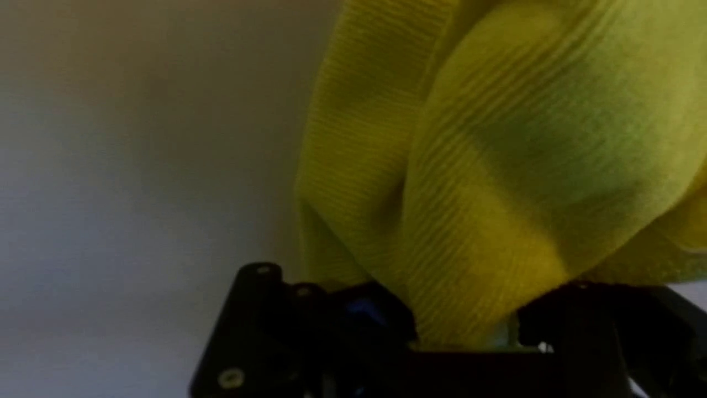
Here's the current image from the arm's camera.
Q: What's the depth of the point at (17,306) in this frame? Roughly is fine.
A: about 7 in
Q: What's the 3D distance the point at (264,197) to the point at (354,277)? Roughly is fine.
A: about 2 in
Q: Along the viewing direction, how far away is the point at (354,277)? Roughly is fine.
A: about 5 in
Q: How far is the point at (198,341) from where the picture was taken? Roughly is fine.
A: about 8 in
